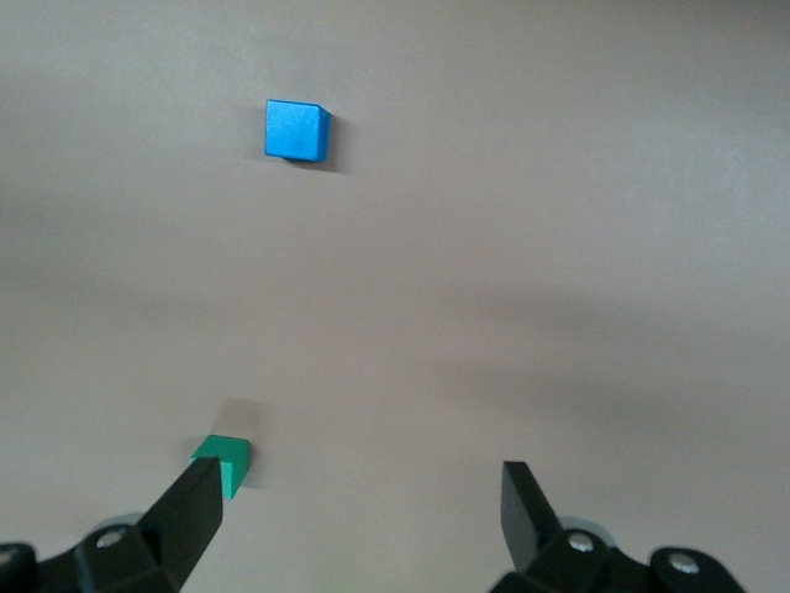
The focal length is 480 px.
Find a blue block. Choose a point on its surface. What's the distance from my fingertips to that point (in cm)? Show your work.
Where the fingertips would meet: pixel (366, 472), depth ≈ 16.4 cm
Blue block: pixel (298, 126), depth ≈ 43.1 cm
Ahead = object depth - fingertip depth = 43.1 - 16.4 = 26.7 cm
Right of the fingertips ≈ -8.0 cm
Down from the fingertips ≈ -21.5 cm
Distance = √(ahead² + right² + down²) = √(26.7² + (-8.0)² + (-21.5)²) = 35.2 cm
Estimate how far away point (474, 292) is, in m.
0.512
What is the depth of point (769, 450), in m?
0.546
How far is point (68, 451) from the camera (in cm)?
58.2
